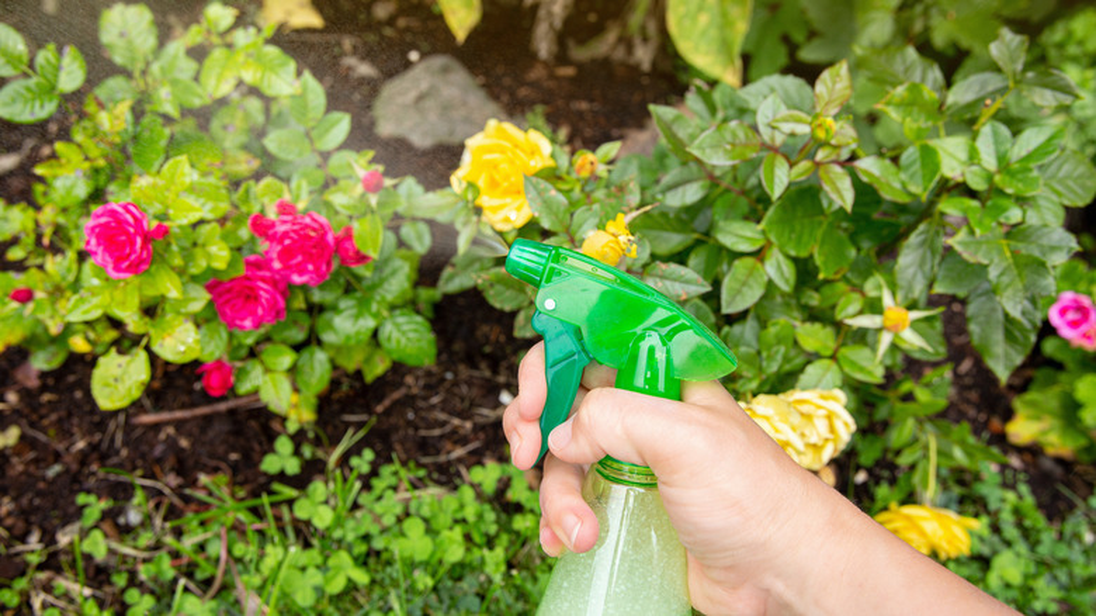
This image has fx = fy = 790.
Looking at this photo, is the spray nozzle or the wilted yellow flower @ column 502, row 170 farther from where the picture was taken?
wilted yellow flower
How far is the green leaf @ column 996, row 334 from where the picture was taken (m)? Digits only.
0.57
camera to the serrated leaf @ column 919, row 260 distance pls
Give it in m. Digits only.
0.54
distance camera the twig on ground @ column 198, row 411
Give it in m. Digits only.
0.72
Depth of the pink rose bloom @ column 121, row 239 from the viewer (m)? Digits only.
0.49
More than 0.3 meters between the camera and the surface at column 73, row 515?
yes
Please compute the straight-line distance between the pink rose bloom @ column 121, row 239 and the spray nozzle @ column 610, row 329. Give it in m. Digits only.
0.32
